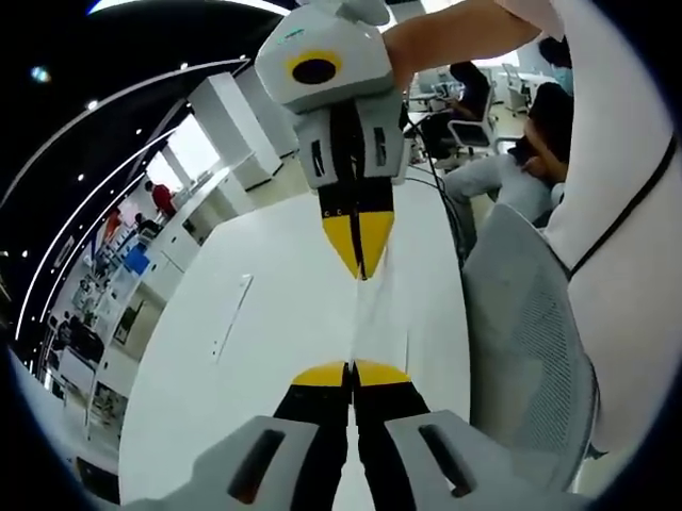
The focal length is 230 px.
Please identify which of the surface at (291,150) and the surface at (374,227) is nearest the camera. -> the surface at (374,227)
Which of the surface at (244,141) and the surface at (242,375) is at the front, depth-wise? -> the surface at (242,375)
Next, the distance between the surface at (244,141) and the surface at (242,375). (Unit: feet) A rough figure will do. -> 14 feet
The surface at (165,198) closer than 20 feet to the lens? (Y/N) -> Y
Which is nearer to us in this shot, the surface at (255,147) or the surface at (408,201)? -> the surface at (408,201)
